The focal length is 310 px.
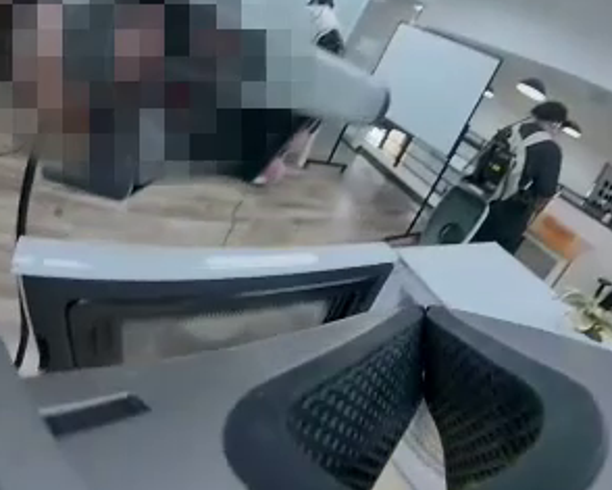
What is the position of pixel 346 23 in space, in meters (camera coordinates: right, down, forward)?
(0.325, -2.663, 3.291)

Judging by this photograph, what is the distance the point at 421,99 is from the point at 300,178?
1421 millimetres

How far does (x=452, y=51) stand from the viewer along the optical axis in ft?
6.878

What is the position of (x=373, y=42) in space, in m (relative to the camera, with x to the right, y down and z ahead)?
(0.826, -2.949, 3.987)

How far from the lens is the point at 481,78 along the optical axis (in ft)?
6.254

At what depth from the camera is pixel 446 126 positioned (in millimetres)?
2231

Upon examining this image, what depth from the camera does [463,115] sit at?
2.092m

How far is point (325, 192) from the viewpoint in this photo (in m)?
3.176

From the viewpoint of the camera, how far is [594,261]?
2051mm

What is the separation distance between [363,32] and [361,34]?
4.6 centimetres

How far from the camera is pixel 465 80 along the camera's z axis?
2.036 metres

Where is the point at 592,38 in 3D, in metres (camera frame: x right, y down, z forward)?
(2.729, -1.984, 1.781)

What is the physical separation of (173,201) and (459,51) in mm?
2478

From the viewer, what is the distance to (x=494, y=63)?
70.78 inches

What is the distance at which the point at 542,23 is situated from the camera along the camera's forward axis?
2184 millimetres
